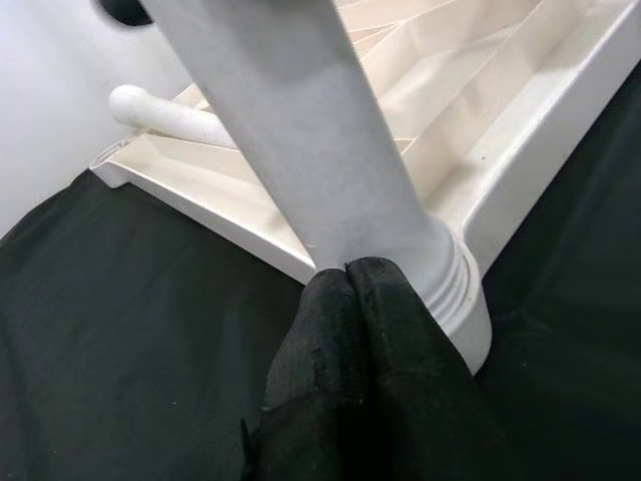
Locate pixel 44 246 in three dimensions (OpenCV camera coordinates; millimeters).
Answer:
(-358, 8, 518)

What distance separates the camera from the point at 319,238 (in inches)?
4.13

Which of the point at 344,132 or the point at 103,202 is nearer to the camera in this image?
the point at 344,132

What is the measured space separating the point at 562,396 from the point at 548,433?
0.014 metres

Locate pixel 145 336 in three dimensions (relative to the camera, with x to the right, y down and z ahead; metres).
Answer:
(-0.126, 0.068, 0.287)

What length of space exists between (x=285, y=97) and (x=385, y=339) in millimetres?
53

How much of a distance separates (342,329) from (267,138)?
0.160ft

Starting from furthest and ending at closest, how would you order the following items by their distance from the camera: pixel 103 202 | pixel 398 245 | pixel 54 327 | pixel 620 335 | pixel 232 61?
pixel 103 202 > pixel 54 327 > pixel 620 335 > pixel 398 245 > pixel 232 61

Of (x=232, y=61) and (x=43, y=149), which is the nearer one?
(x=232, y=61)

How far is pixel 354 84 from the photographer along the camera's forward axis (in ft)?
0.298

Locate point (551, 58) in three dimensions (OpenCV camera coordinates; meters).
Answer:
(0.119, -0.095, 0.210)

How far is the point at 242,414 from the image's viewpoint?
0.203m

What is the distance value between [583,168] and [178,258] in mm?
287

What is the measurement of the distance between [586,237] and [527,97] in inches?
2.93

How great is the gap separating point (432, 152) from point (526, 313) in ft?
0.256

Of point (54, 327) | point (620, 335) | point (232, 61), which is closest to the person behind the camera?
point (232, 61)

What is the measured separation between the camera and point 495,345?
0.160 meters

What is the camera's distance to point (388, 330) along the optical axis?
66 mm

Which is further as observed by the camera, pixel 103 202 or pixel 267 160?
pixel 103 202

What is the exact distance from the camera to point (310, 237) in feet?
0.353

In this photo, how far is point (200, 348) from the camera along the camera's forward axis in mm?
250

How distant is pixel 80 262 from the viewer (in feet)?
1.410

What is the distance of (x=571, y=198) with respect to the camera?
0.617 feet
